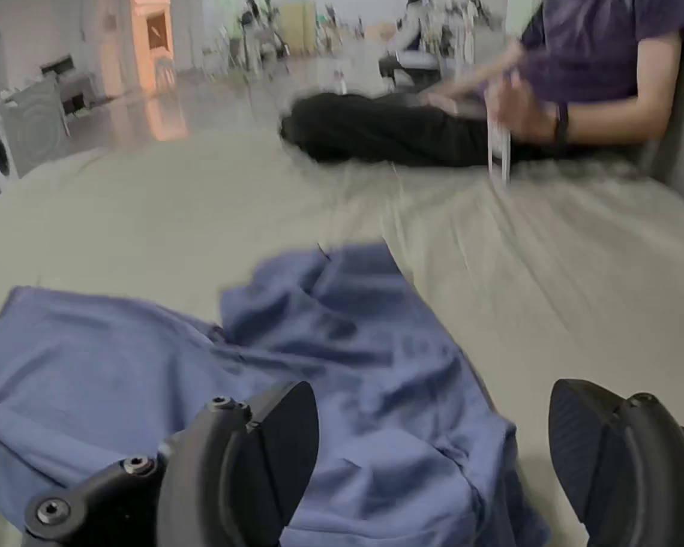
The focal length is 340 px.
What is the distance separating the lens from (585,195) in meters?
0.43

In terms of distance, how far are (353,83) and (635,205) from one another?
415.9 centimetres

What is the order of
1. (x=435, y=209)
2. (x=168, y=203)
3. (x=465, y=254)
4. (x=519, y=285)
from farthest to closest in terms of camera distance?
(x=168, y=203) > (x=435, y=209) > (x=465, y=254) > (x=519, y=285)

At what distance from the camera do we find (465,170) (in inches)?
21.24

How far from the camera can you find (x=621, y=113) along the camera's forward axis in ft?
1.25

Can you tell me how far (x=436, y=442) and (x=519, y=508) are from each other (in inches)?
2.98

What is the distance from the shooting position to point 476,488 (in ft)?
0.57

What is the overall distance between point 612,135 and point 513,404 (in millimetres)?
487

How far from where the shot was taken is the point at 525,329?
0.28 meters

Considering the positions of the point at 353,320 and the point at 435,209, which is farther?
the point at 435,209

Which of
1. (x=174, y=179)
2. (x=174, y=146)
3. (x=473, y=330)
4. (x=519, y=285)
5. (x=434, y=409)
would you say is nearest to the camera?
(x=434, y=409)

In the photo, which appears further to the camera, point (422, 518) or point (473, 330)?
point (473, 330)

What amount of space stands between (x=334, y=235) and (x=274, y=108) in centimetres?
332.2

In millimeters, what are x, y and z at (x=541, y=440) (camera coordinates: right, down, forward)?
(136, 128, 201)

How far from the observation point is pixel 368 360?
10.72 inches

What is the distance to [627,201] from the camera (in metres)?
0.40

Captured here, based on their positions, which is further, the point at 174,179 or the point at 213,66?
the point at 213,66

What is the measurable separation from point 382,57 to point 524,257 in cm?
399.2

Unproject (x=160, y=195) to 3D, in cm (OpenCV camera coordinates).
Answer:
(-35.0, -13.3, 58.8)

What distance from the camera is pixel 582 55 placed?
42.6 cm

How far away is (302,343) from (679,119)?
69.9 centimetres

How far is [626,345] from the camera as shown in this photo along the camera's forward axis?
23.6cm

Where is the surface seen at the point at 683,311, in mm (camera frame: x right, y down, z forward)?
(365, 56, 239)
